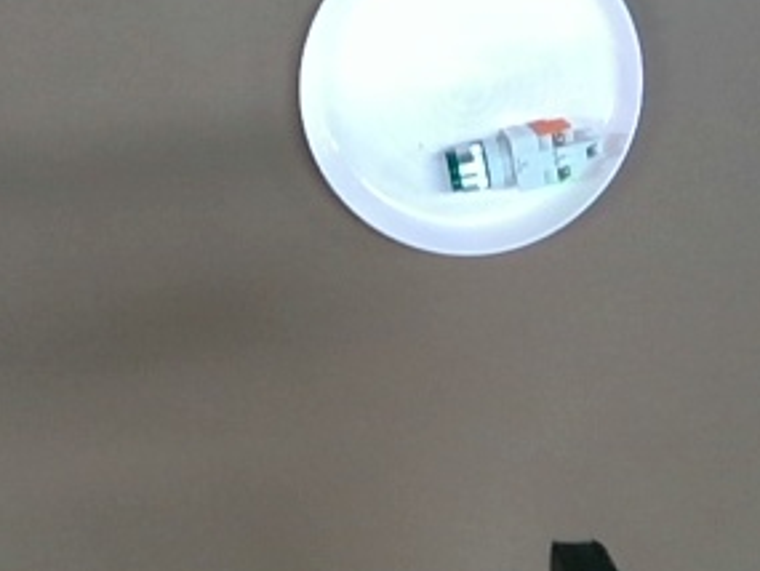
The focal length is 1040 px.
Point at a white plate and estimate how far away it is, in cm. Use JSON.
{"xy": [473, 25], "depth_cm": 56.4}
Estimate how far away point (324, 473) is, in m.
0.628
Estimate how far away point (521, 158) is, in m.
0.546
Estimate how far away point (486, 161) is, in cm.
55.3
